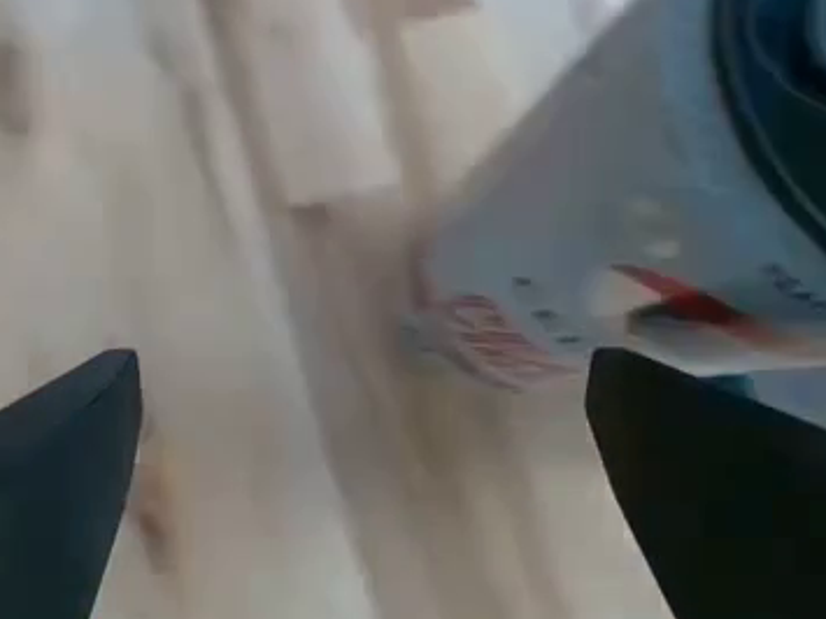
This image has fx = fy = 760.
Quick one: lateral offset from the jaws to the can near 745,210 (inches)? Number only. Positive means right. 1.3
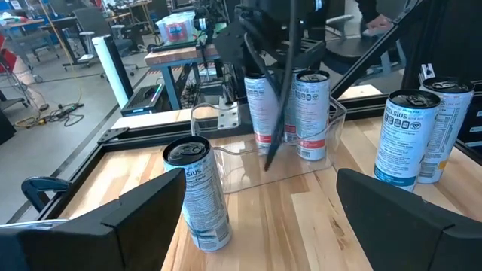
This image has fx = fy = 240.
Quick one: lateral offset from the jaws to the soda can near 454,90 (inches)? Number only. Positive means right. 10.2
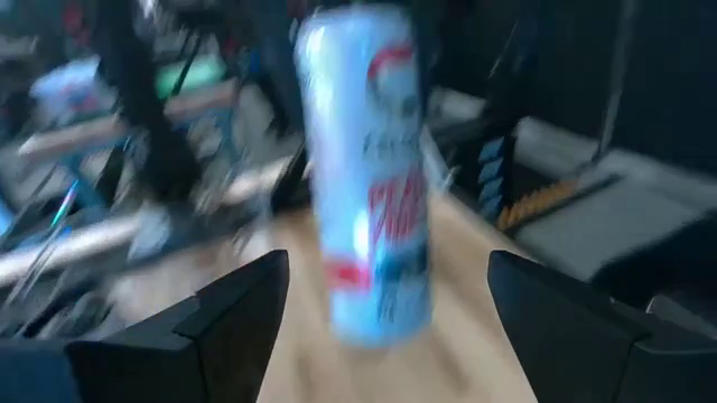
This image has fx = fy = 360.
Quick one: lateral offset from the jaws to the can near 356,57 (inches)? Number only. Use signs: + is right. -0.5
